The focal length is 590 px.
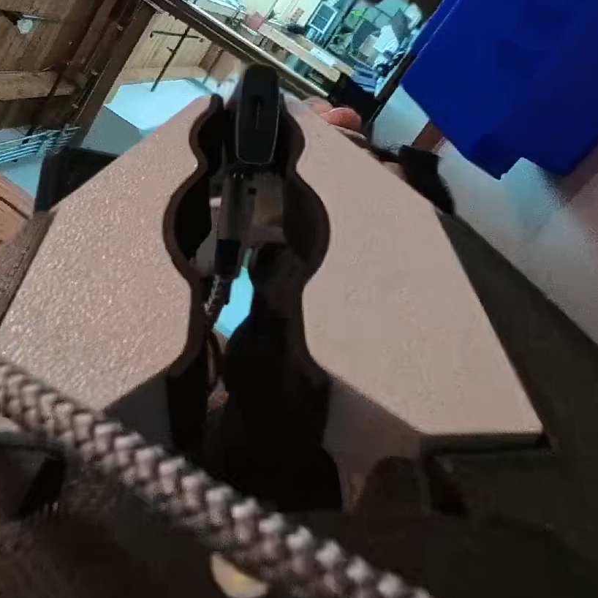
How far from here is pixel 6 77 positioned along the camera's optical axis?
14.436 ft

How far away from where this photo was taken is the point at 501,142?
0.324 meters

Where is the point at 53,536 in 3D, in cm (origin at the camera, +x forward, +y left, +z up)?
(5.6, 2.2, -1.9)

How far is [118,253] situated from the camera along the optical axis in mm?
85

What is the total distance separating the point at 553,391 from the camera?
7.6 cm

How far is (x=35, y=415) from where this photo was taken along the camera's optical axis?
65 mm

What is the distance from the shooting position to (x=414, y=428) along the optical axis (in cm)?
7.1

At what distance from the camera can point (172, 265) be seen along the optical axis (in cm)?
8.4

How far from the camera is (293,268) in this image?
267mm

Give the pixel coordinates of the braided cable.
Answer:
(228,513)
